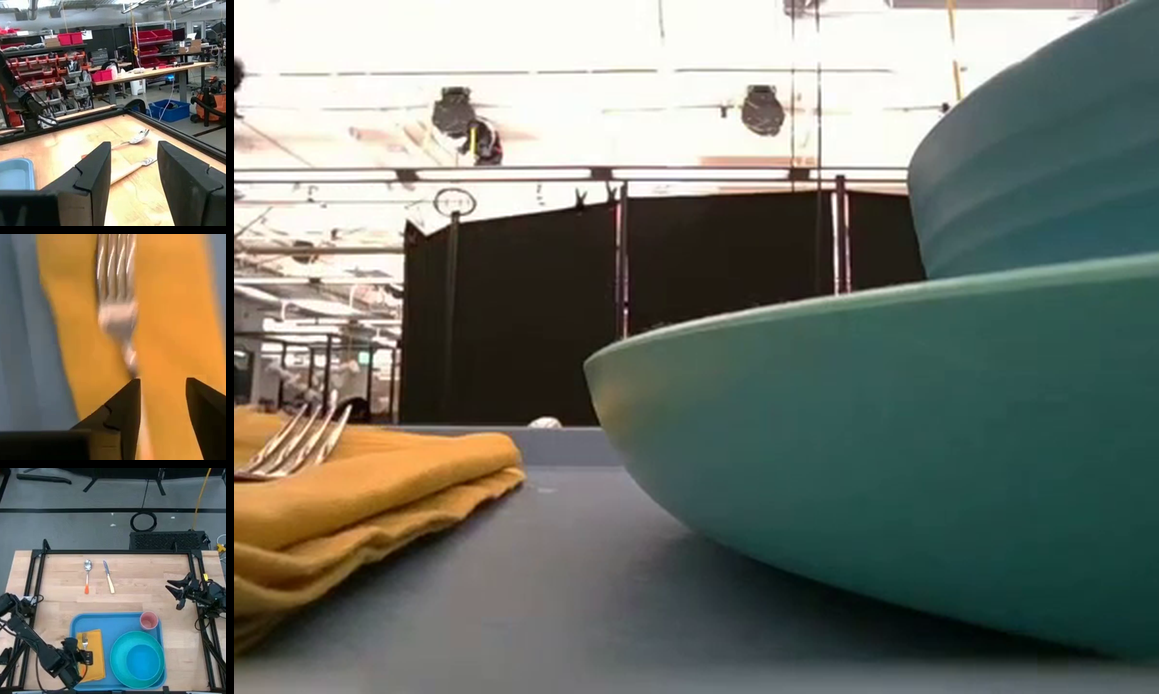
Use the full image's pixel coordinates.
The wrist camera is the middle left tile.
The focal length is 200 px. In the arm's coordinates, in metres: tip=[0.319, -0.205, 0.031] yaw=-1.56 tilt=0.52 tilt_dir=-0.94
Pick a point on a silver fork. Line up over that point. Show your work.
Silver fork: at (117, 293)
Going straight down, the gripper lands at: (134, 373)
Gap right in the image ~ -0.012 m
Gap up in the image ~ 0.055 m
Image right, in the arm's axes = (cos(yaw), sin(yaw)) = (cos(-1.56), sin(-1.56)) = (0.011, -1.000)
Image up, in the arm's axes = (-sin(yaw), cos(yaw)) = (1.000, 0.011)
Move = gap right * image right + gap up * image up = -0.012 * (0.011, -1.000) + 0.055 * (1.000, 0.011) = (0.055, 0.013) m
Target = tip + move = (0.319, -0.205) + (0.055, 0.013) = (0.374, -0.192) m
Length of the move = sqrt(0.055**2 + 0.013**2) = 0.057 m
Lined up before moving (within 0.02 m)? 0.057 >= 0.02, so no
